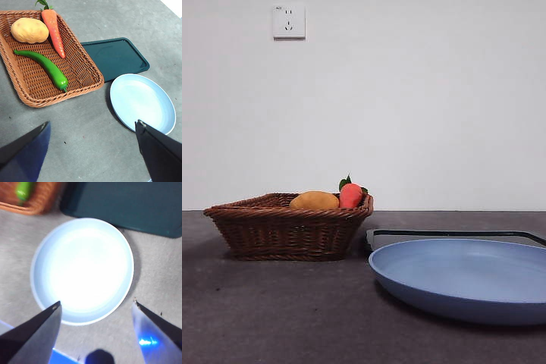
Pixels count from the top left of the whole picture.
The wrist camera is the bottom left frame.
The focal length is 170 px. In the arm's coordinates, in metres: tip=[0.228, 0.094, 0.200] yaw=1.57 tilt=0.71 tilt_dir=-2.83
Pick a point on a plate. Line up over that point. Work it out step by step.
Plate: pixel (41, 292)
Going straight down, the gripper lands at: (123, 320)
Offset right in the picture ~ -0.162 m
Offset up in the picture ~ 0.053 m
Picture right, in the arm's axes = (cos(yaw), sin(yaw)) = (cos(1.57), sin(1.57)) = (0.001, 1.000)
Picture up, in the arm's axes = (-sin(yaw), cos(yaw)) = (-1.000, 0.001)
Move = offset right * picture right + offset up * picture up = -0.162 * (0.001, 1.000) + 0.053 * (-1.000, 0.001) = (-0.053, -0.162) m
Target = tip + move = (0.228, 0.094) + (-0.053, -0.162) = (0.175, -0.068) m
Length of the move = sqrt((-0.053)**2 + (-0.162)**2) = 0.170 m
Lined up before the move (within 0.02 m)? 0.170 >= 0.02, so no
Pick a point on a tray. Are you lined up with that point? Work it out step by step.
Tray: pixel (132, 204)
Going straight down, the gripper lands at: (123, 320)
Offset right in the picture ~ 0.025 m
Offset up in the picture ~ 0.215 m
Picture right, in the arm's axes = (cos(yaw), sin(yaw)) = (cos(1.57), sin(1.57)) = (0.001, 1.000)
Picture up, in the arm's axes = (-sin(yaw), cos(yaw)) = (-1.000, 0.001)
Move = offset right * picture right + offset up * picture up = 0.025 * (0.001, 1.000) + 0.215 * (-1.000, 0.001) = (-0.215, 0.025) m
Target = tip + move = (0.228, 0.094) + (-0.215, 0.025) = (0.013, 0.119) m
Length of the move = sqrt((-0.215)**2 + 0.025**2) = 0.216 m
Lined up (within 0.02 m)? 0.216 >= 0.02, so no
